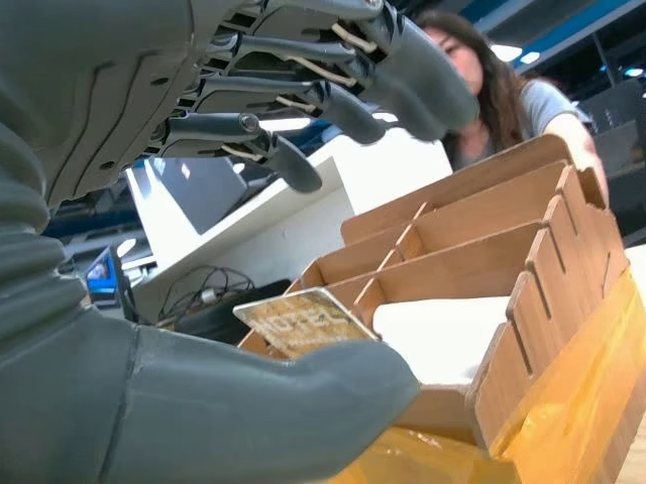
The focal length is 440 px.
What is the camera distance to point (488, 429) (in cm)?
11.2

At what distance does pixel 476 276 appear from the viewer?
18.4 centimetres

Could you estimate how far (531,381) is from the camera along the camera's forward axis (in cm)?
12.8

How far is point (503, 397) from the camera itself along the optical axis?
11.8 centimetres
